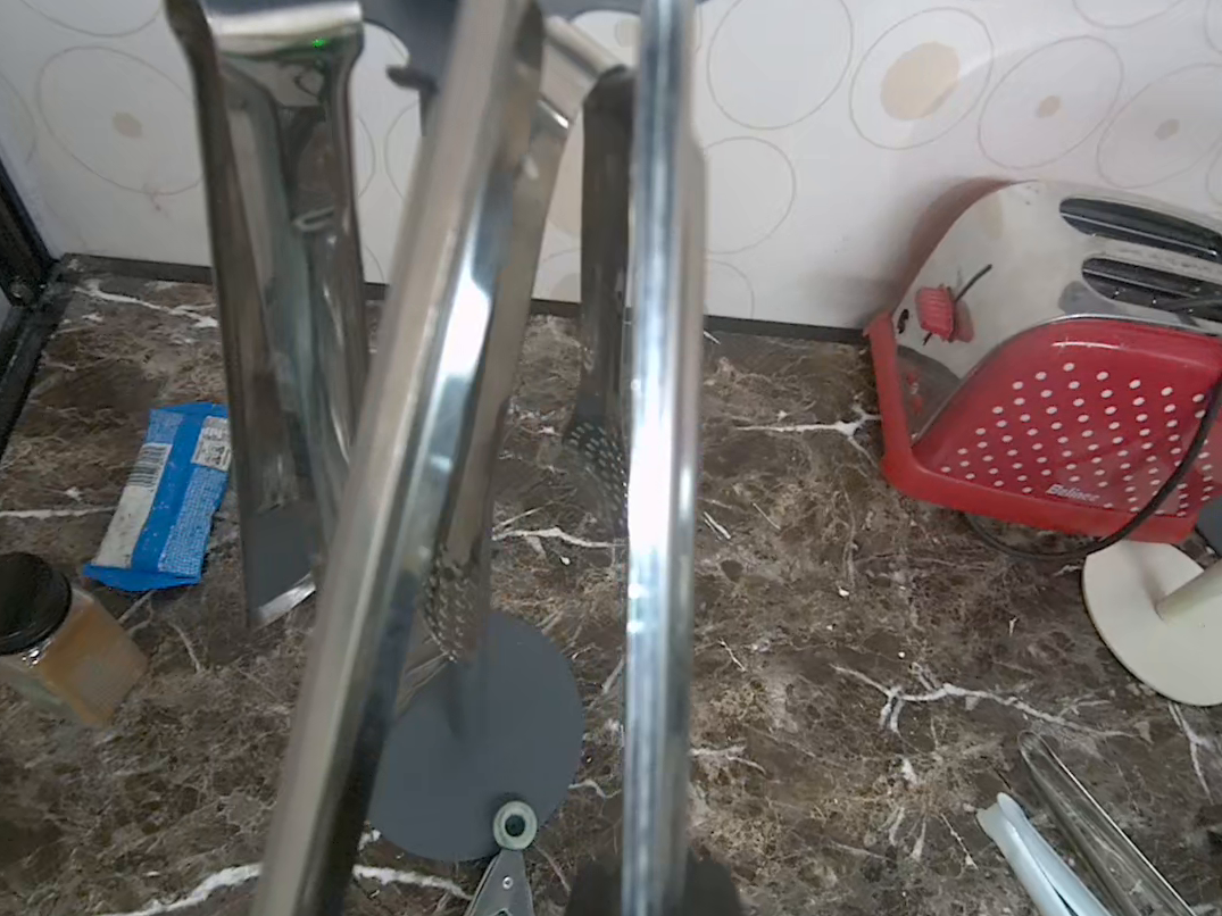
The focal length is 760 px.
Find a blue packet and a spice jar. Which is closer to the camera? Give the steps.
Blue packet: at (154, 546), depth ≈ 46.2 cm
Spice jar: at (33, 626), depth ≈ 34.5 cm
Depths: 34.5 < 46.2
Answer: spice jar
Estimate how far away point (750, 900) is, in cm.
44.0
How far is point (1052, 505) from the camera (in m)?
0.604
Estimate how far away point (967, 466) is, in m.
0.581
